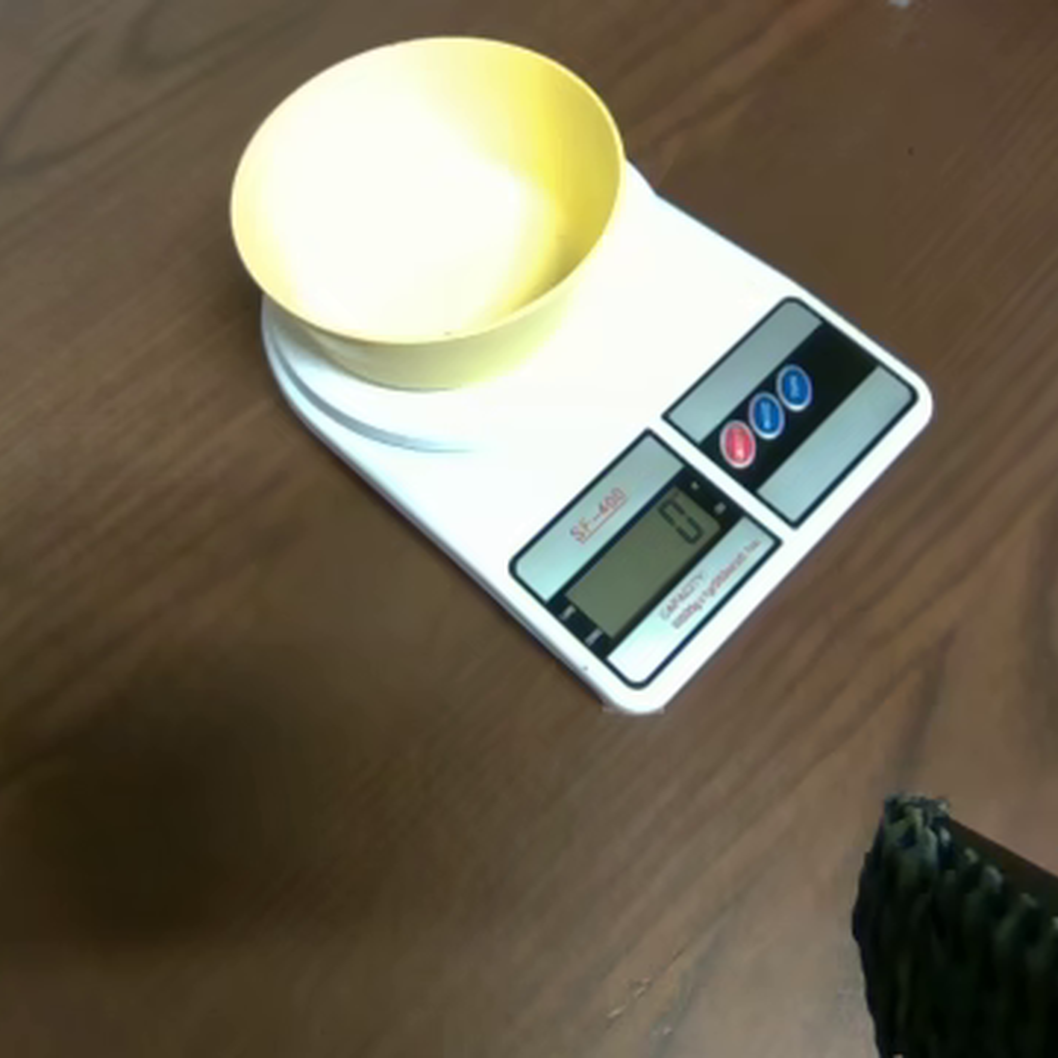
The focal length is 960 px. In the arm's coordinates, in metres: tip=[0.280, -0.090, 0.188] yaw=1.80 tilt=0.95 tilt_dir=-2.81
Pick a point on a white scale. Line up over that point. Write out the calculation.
White scale: at (627, 480)
Spot straight below the gripper: (511, 970)
Gap right in the picture: about 0.043 m
Gap up in the picture: about 0.141 m
Picture right, in the arm's axes = (cos(yaw), sin(yaw)) = (cos(1.80), sin(1.80)) = (-0.227, 0.974)
Picture up, in the arm's axes = (-sin(yaw), cos(yaw)) = (-0.974, -0.227)
Move = gap right * picture right + gap up * picture up = 0.043 * (-0.227, 0.974) + 0.141 * (-0.974, -0.227) = (-0.147, 0.010) m
New position = tip + move = (0.280, -0.090) + (-0.147, 0.010) = (0.133, -0.080) m
Distance to move = sqrt((-0.147)^2 + 0.010^2) = 0.147 m
Lined up before moving (within 0.02 m)? 0.147 >= 0.02, so no
